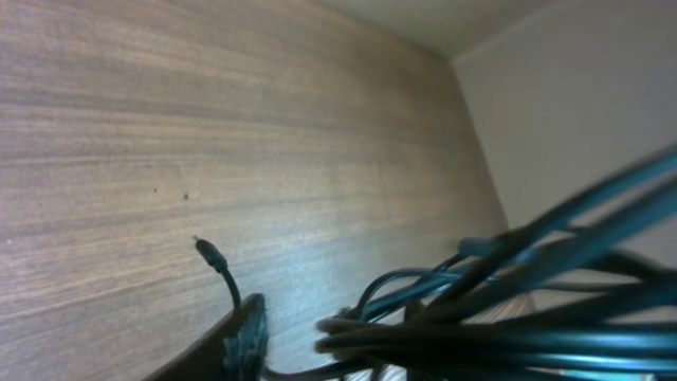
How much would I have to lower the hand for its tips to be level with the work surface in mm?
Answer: 241 mm
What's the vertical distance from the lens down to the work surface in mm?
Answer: 315 mm
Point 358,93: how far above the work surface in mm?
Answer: 0 mm
